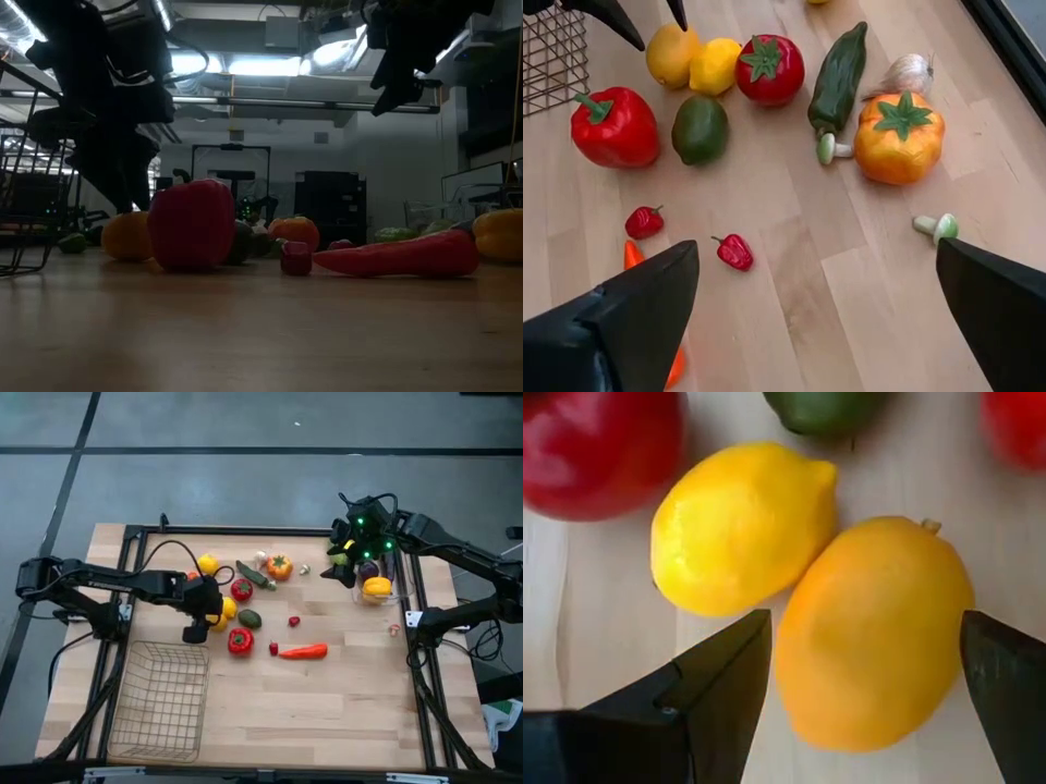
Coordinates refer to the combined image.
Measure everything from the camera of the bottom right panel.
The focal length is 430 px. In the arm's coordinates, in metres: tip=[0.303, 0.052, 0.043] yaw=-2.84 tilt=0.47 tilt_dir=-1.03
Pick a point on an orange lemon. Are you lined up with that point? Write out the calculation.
Orange lemon: at (870, 631)
Spot straight below the gripper: (871, 625)
Offset right in the image: about -0.001 m
Offset up in the image: about -0.002 m
Image right, in the arm's axes = (cos(yaw), sin(yaw)) = (cos(-2.84), sin(-2.84)) = (-0.955, -0.297)
Image up, in the arm's axes = (-sin(yaw), cos(yaw)) = (0.297, -0.955)
Move = offset right * image right + offset up * image up = -0.001 * (-0.955, -0.297) + (-0.002) * (0.297, -0.955) = (0.000, 0.002) m
New position = tip + move = (0.303, 0.052) + (0.000, 0.002) = (0.303, 0.054) m
Distance to move = sqrt(0.000^2 + 0.002^2) = 0.002 m
Lined up (within 0.02 m)? 0.002 < 0.02, so yes
